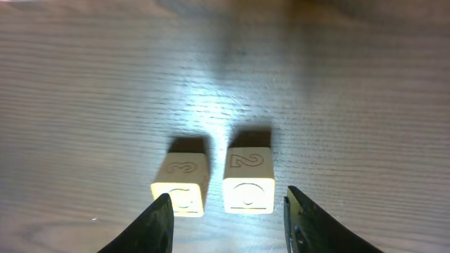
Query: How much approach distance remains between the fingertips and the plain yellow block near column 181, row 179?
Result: Approximately 40 mm.
